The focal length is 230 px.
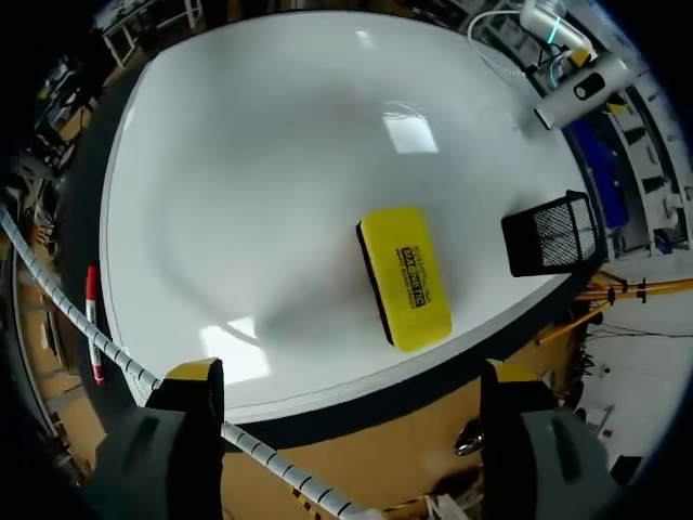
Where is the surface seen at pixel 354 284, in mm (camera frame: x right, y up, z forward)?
(2, -15, 182)

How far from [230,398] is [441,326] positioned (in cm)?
18.9

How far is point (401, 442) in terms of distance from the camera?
95.0 centimetres

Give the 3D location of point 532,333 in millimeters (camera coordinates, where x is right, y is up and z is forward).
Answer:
(242, -91, 226)

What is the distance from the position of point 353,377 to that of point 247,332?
0.095 m

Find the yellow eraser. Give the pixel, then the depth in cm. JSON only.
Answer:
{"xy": [404, 276], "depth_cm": 16.4}

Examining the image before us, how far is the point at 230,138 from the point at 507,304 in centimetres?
34.0

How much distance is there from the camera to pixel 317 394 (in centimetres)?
16.9

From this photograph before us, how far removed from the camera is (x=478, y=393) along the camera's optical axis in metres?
1.062

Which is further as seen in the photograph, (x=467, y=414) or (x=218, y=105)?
(x=467, y=414)

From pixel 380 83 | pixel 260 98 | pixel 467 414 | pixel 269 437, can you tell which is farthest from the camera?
pixel 467 414

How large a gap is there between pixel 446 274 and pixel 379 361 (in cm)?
9.9

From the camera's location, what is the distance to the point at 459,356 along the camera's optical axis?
19.9 centimetres

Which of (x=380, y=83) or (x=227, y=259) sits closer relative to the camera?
(x=227, y=259)

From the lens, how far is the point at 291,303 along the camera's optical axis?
171mm

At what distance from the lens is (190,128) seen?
16.3cm

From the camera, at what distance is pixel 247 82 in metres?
0.180

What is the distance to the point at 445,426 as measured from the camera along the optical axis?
3.297 ft
